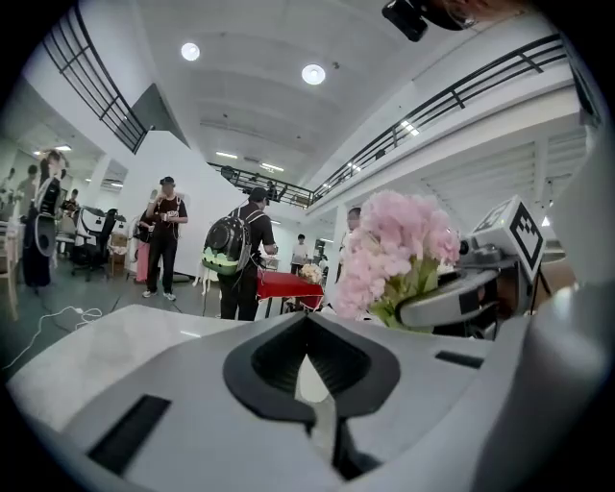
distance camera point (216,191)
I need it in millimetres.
3164 mm
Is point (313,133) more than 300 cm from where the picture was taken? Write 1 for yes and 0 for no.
1
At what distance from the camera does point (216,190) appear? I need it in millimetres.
3164 mm
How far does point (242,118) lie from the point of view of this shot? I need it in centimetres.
467.9 cm
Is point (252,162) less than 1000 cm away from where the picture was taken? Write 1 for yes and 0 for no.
1
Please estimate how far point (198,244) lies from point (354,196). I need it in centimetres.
373.9 cm
